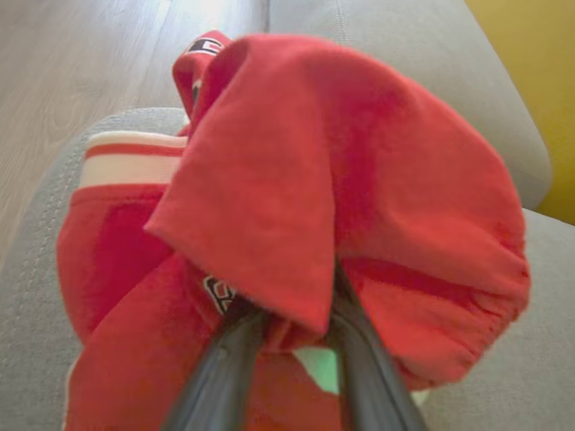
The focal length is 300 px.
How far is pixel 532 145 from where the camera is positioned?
23.86 inches

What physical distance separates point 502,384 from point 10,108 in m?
0.855

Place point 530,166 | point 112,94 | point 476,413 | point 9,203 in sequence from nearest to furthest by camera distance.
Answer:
point 476,413, point 9,203, point 530,166, point 112,94

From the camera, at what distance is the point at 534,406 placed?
9.72 inches

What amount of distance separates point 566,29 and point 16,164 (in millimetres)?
1219

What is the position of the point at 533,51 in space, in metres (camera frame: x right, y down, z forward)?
(0.631, -0.421, 0.736)

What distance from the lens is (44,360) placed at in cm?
16.3

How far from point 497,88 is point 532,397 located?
0.667 meters

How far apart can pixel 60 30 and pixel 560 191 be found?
1.190 m

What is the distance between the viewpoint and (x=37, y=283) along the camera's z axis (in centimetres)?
18.4

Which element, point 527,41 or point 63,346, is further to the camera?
point 527,41

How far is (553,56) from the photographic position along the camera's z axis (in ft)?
2.265

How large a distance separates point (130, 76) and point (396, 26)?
61.6 cm

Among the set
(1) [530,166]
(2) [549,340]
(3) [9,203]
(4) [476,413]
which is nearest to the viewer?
(4) [476,413]

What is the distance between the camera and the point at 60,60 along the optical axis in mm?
660

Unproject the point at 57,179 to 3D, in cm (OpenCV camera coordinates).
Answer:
(-16.5, -2.6, 21.3)

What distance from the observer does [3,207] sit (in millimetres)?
478

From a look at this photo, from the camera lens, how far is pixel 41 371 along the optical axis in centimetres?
16.0

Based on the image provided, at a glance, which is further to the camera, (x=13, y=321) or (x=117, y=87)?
(x=117, y=87)

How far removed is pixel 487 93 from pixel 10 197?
92.2cm

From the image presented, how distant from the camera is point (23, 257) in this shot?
0.618 ft

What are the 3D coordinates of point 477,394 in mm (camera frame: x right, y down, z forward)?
(148, 140, 226)

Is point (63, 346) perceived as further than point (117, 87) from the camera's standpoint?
No
